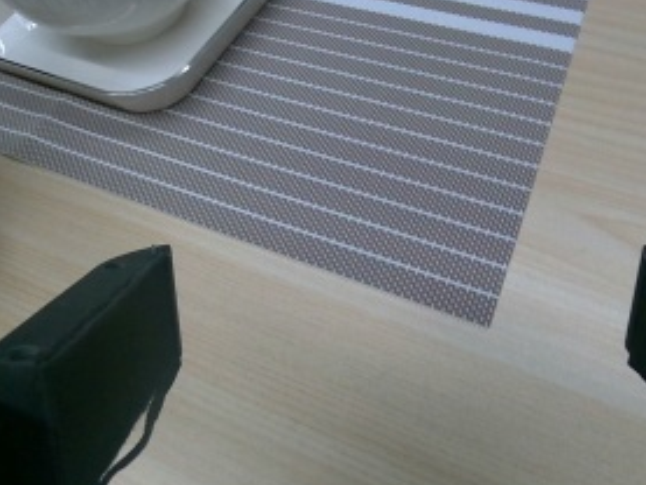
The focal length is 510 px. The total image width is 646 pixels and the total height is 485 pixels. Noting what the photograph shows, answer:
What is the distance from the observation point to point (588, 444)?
153 millimetres

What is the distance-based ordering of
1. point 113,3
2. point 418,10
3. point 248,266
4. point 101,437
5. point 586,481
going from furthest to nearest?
point 418,10, point 113,3, point 248,266, point 586,481, point 101,437

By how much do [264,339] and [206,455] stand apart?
1.64 inches

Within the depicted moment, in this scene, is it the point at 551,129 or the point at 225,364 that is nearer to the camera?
the point at 225,364

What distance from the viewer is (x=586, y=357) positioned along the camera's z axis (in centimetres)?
16.6

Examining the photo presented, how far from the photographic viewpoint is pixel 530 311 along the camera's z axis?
0.176m

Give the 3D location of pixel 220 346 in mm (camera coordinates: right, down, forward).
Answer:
(-36, 37, 185)

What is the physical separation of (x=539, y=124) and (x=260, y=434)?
6.73 inches

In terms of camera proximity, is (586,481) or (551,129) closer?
(586,481)

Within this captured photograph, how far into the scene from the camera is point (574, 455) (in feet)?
0.499

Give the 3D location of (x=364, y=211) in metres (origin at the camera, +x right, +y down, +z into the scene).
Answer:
(0.017, -0.013, 0.205)

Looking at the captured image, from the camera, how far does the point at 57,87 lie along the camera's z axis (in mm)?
258

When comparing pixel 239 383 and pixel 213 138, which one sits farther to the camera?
pixel 213 138

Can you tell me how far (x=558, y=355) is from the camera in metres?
0.168

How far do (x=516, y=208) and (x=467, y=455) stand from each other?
96 millimetres

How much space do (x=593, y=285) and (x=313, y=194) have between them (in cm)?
11.4

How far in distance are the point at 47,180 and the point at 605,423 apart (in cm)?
24.3

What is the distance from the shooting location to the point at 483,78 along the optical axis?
0.771 ft

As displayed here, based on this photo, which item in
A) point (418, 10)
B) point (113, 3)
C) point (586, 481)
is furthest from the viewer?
point (418, 10)

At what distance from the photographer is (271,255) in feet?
0.658

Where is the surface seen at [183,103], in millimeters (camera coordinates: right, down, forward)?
(-68, -68, 250)

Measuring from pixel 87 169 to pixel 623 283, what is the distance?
22.8 cm

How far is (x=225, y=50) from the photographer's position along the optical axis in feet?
0.866
